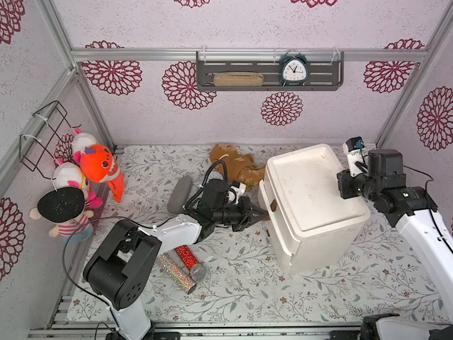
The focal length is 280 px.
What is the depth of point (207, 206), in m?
0.729
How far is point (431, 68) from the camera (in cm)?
96.7
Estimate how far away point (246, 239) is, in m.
0.962
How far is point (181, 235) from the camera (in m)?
0.615
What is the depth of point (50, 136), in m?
0.814
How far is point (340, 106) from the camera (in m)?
1.138
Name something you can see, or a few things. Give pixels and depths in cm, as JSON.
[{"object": "black haired doll plush", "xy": [65, 206], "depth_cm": 78.3}, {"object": "grey pencil case", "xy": [179, 196], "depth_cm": 104.2}, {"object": "orange fish plush", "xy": [98, 162], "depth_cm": 90.9}, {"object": "green alarm clock on shelf", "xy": [294, 68], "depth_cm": 91.8}, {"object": "pink white plush doll", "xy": [72, 174], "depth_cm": 87.0}, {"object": "tan pouch on shelf", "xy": [219, 79], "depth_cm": 90.4}]
